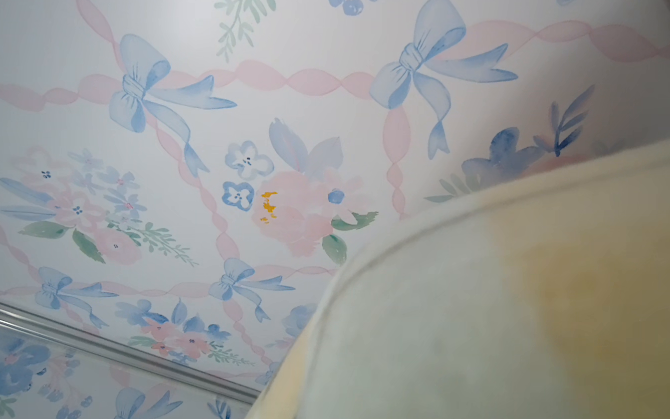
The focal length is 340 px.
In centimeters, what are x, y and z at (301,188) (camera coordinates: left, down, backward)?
(5.4, -3.4, -57.0)

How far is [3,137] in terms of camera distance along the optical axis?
1.874 feet

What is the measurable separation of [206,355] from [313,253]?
0.490 meters

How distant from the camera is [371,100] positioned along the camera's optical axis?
455 mm

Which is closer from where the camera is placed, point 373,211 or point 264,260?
point 373,211

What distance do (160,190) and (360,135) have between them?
0.359 metres

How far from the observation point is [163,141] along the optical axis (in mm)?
543

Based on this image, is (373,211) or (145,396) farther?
(145,396)

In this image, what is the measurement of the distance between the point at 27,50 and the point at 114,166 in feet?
0.583

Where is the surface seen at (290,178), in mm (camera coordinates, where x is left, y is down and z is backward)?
(72, -49, -560)

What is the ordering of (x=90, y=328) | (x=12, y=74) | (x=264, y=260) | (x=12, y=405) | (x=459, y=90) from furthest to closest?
1. (x=90, y=328)
2. (x=12, y=405)
3. (x=264, y=260)
4. (x=12, y=74)
5. (x=459, y=90)

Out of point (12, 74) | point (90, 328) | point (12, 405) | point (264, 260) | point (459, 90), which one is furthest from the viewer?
point (90, 328)

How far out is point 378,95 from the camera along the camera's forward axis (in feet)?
1.476

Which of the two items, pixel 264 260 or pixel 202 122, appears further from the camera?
pixel 264 260

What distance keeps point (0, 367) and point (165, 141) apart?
2.168 feet

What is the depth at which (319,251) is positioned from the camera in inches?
26.24

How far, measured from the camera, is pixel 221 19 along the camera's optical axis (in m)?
0.416

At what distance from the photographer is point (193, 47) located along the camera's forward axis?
443 millimetres

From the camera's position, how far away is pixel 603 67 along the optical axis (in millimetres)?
400

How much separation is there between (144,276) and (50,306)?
270 mm

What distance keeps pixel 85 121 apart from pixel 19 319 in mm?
580

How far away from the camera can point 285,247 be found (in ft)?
2.187

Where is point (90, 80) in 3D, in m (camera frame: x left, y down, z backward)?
(0.338, -0.169, -0.493)
